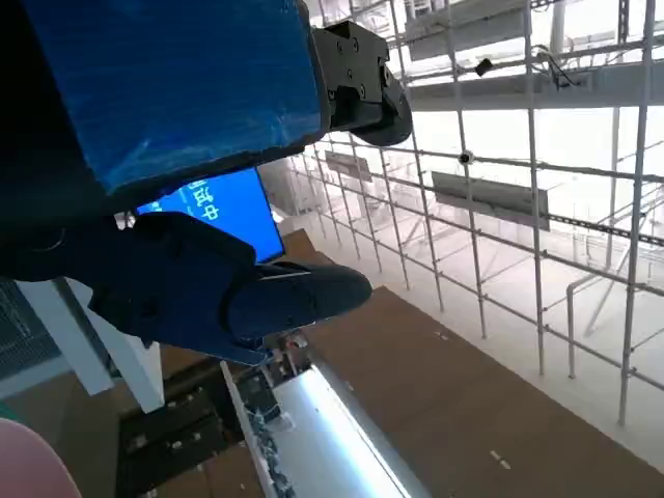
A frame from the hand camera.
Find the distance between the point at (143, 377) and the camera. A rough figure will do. I'd estimate 99 cm.
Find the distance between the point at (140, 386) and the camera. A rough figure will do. I'd estimate 99 cm.
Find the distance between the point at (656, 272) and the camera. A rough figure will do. I'd estimate 243 cm.
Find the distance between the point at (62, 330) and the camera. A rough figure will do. I'd estimate 89 cm.
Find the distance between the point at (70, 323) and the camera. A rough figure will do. I'd estimate 89 cm.
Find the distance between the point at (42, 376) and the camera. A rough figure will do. I'd estimate 114 cm.
